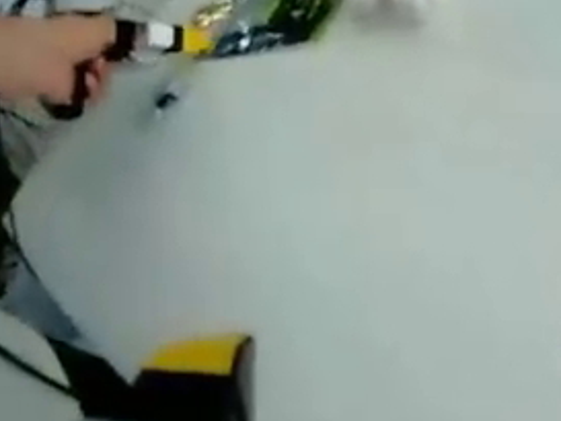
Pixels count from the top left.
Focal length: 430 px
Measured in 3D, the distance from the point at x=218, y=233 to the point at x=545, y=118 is 0.230 m.
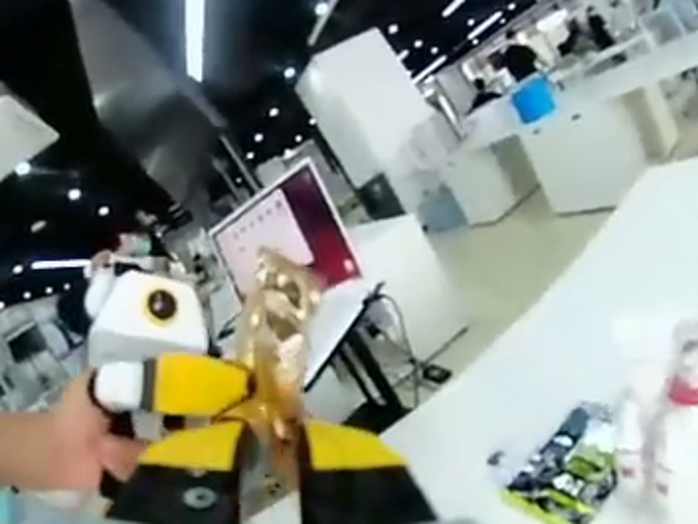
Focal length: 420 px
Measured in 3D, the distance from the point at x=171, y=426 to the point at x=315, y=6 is 4.665 m.
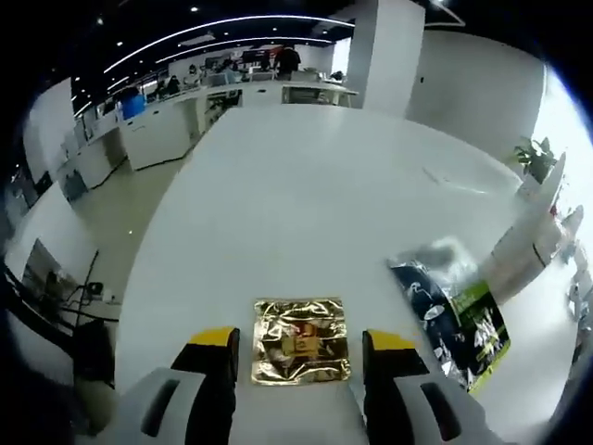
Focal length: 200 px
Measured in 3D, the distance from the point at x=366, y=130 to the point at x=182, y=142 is 2.436 m.
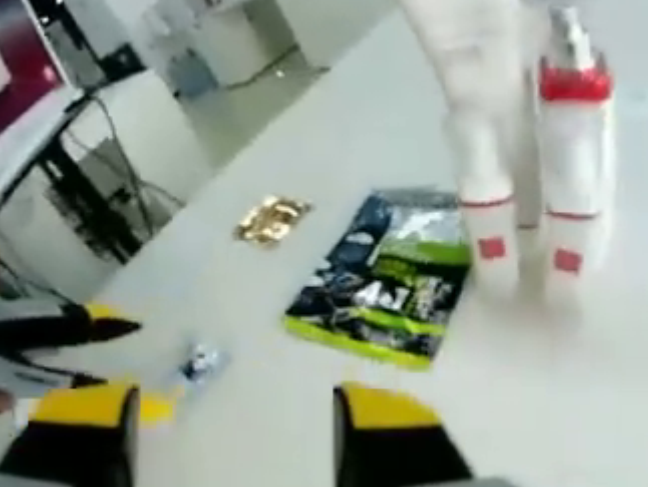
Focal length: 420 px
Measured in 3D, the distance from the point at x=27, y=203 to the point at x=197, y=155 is 0.974 m.
